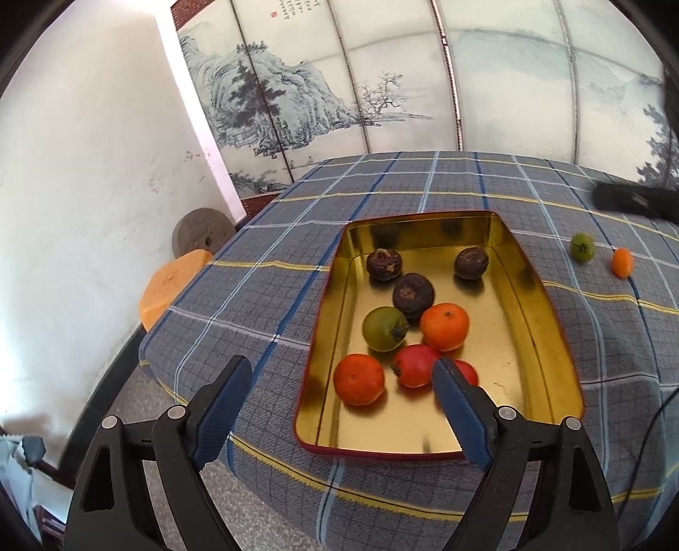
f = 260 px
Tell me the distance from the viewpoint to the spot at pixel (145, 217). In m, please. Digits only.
1.146

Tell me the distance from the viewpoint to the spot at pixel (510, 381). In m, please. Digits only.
0.159

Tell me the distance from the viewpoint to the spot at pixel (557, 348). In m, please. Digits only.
0.129

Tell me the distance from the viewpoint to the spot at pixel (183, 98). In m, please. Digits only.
1.125

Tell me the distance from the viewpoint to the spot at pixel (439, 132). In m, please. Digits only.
0.837

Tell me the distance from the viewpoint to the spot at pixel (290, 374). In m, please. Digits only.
0.216

